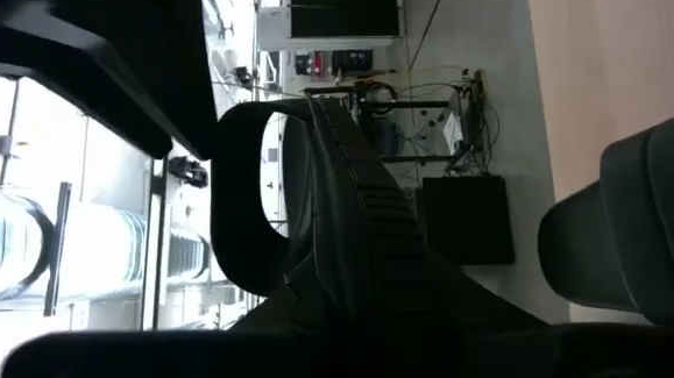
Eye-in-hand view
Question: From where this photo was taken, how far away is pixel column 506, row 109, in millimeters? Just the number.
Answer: 2608

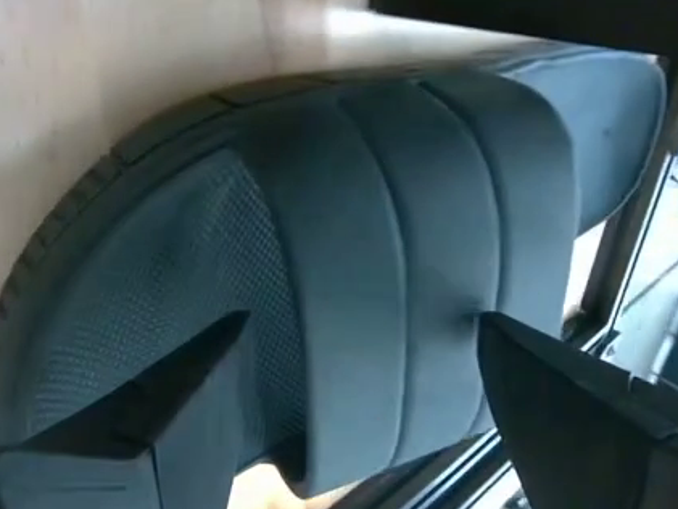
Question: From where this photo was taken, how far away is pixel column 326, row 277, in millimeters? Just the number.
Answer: 102

